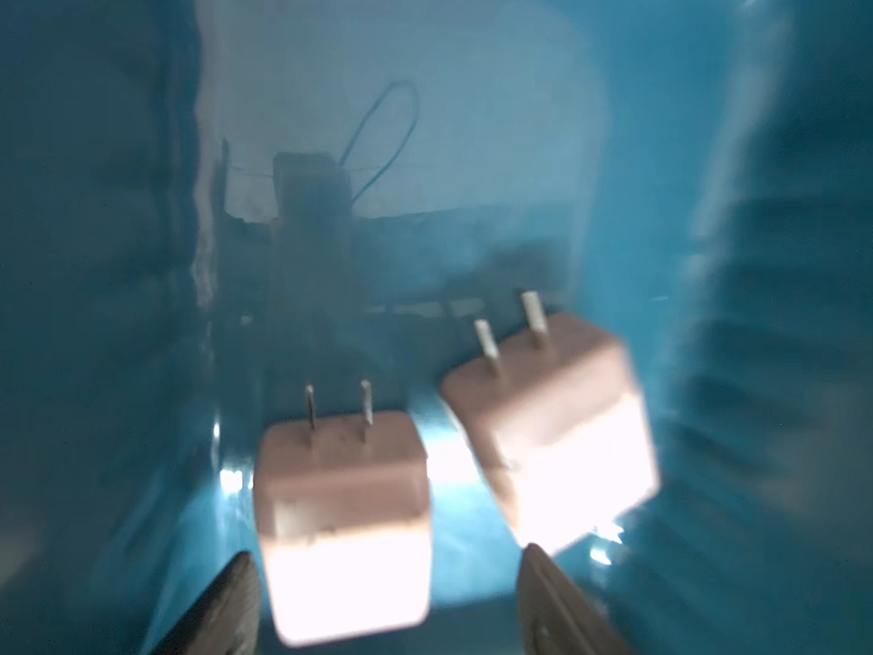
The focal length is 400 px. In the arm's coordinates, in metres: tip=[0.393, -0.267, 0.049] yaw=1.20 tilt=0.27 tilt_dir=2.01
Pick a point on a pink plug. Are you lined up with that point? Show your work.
Pink plug: pixel (343, 496)
Where the gripper would land: (388, 563)
Gap right in the picture ≈ -0.010 m
Gap up in the picture ≈ 0.017 m
Picture right, in the arm's axes = (cos(yaw), sin(yaw)) = (cos(1.20), sin(1.20)) = (0.362, 0.932)
Picture up, in the arm's axes = (-sin(yaw), cos(yaw)) = (-0.932, 0.362)
Move = gap right × picture right + gap up × picture up = -0.010 × (0.362, 0.932) + 0.017 × (-0.932, 0.362) = (-0.019, -0.003) m
Goal = tip + move = (0.393, -0.267) + (-0.019, -0.003) = (0.374, -0.270) m
Length of the move = √((-0.019)² + (-0.003)²) = 0.019 m
Lined up (within 0.02 m)? 0.019 < 0.02, so yes
